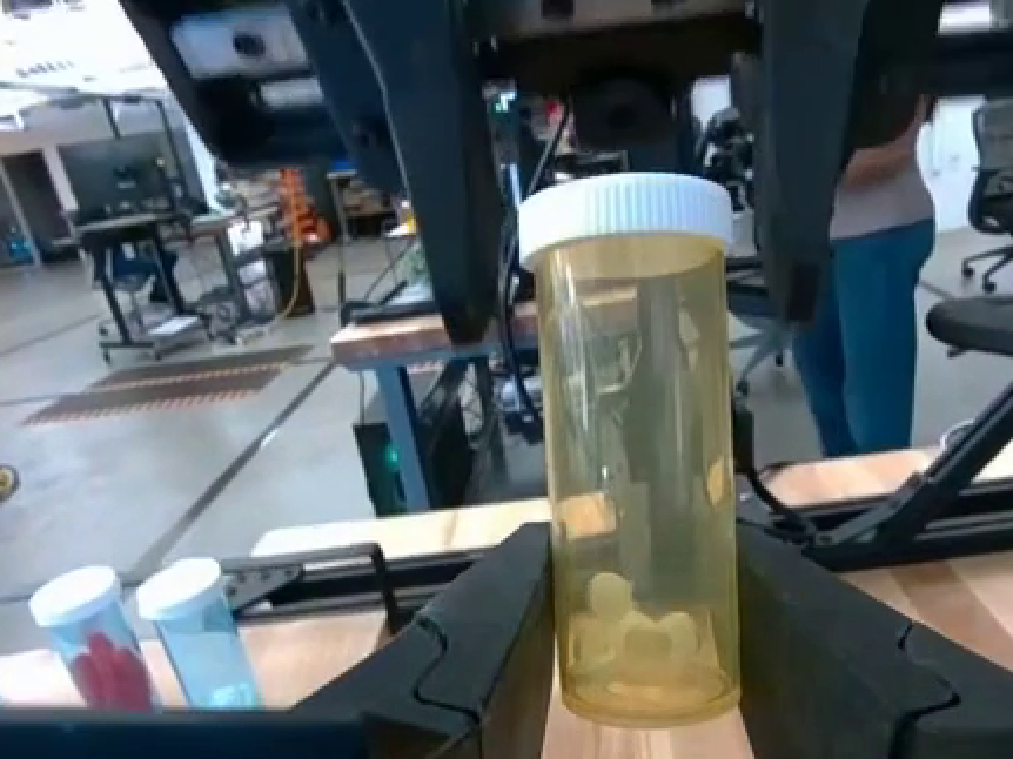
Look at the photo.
Along its longest axis, the yellow bottle measures 2.6 inches.
The width of the yellow bottle is 0.9 inches.
The z-distance from the camera to the yellow bottle is 3.6 inches.
